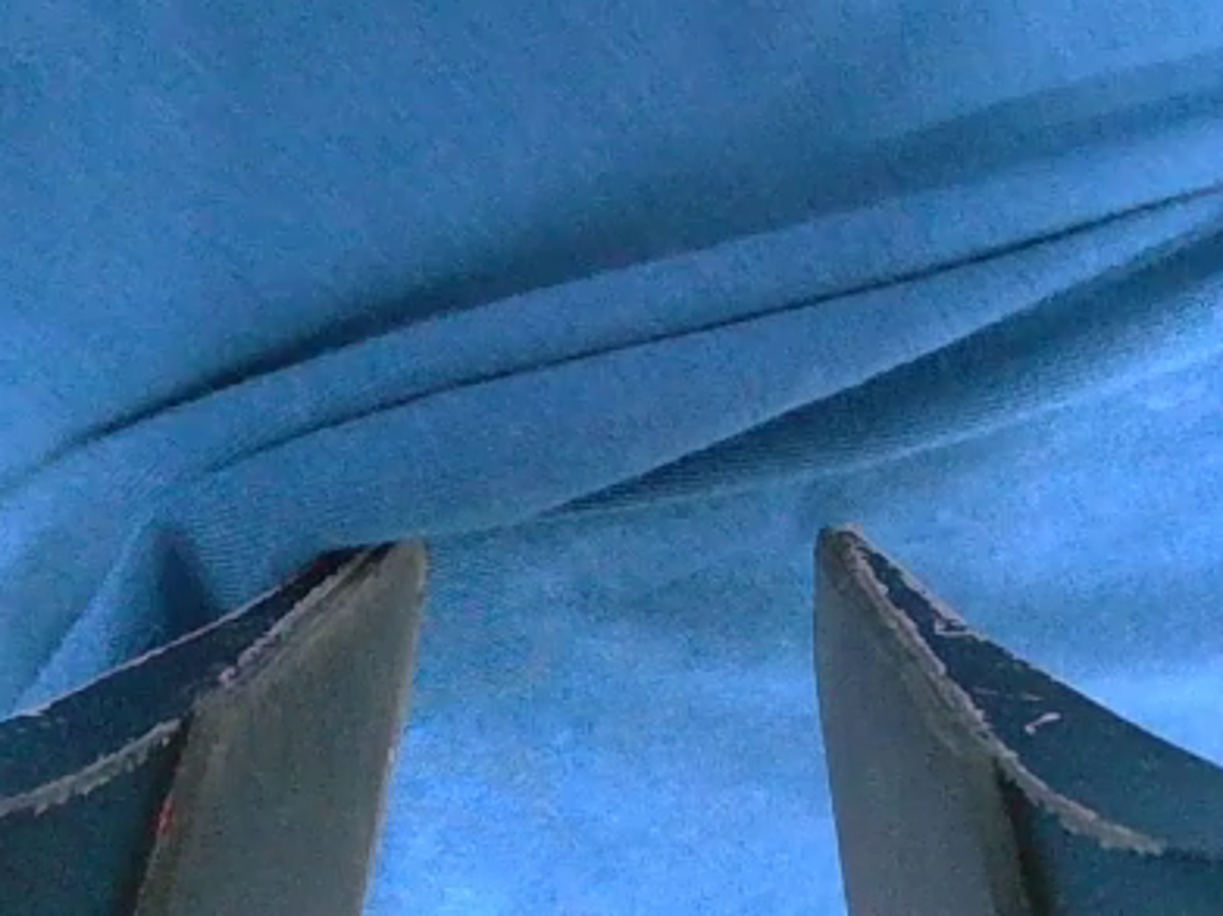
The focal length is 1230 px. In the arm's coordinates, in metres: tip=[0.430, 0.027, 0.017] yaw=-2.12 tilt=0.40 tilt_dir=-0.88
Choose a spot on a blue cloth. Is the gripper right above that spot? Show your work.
Blue cloth: pixel (605, 123)
Spot straight below the gripper: (608, 537)
Offset right in the picture ≈ 0.000 m
Offset up in the picture ≈ 0.053 m
Picture right, in the arm's axes = (cos(yaw), sin(yaw)) = (cos(-2.12), sin(-2.12)) = (-0.522, -0.853)
Picture up, in the arm's axes = (-sin(yaw), cos(yaw)) = (0.853, -0.522)
Move = offset right * picture right + offset up * picture up = 0.000 * (-0.522, -0.853) + 0.053 * (0.853, -0.522) = (0.045, -0.028) m
Target = tip + move = (0.430, 0.027) + (0.045, -0.028) = (0.475, -0.001) m
Length of the move = sqrt(0.045^2 + (-0.028)^2) = 0.053 m
Lined up (within 0.02 m)? 0.053 >= 0.02, so no
